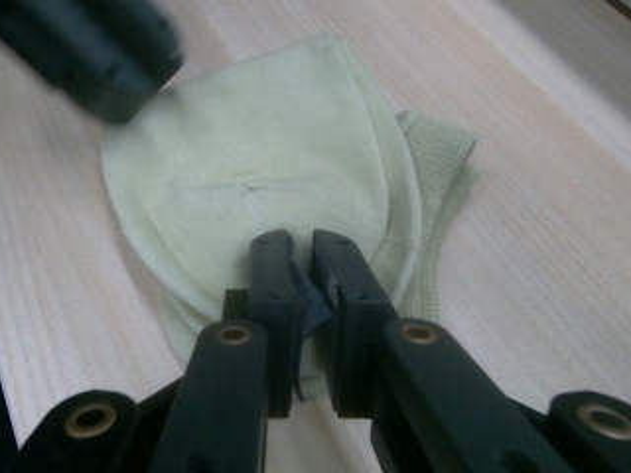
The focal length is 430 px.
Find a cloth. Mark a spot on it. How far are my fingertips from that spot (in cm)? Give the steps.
Where the fingertips would meet: pixel (293, 261), depth ≈ 11.2 cm
Cloth: pixel (265, 148), depth ≈ 10.9 cm
Ahead = object depth - fingertip depth = 10.9 - 11.2 = -0.3 cm
Right of the fingertips ≈ -0.7 cm
Down from the fingertips ≈ -2.9 cm
Distance = sqrt(ahead^2 + right^2 + down^2) = sqrt((-0.3)^2 + (-0.7)^2 + (-2.9)^2) = 3.0 cm
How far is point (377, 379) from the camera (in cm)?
6.9
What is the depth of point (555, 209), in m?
0.127
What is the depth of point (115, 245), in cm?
13.5
